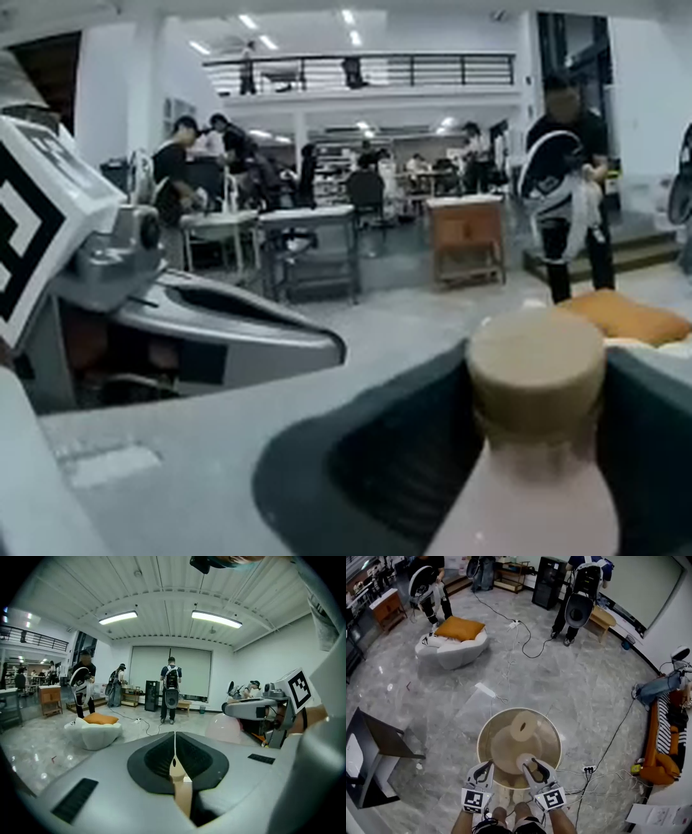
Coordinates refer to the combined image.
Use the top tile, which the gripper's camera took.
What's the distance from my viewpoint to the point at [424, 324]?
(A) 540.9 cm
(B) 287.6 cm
(B) 287.6 cm
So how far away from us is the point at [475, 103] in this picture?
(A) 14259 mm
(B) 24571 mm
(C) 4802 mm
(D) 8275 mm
(C) 4802 mm
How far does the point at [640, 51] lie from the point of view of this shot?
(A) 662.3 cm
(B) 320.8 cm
(B) 320.8 cm
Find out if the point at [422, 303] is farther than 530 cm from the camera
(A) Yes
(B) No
(B) No
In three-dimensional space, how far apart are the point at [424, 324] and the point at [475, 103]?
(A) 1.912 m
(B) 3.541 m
(B) 3.541 m
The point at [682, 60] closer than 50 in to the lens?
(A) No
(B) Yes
(A) No
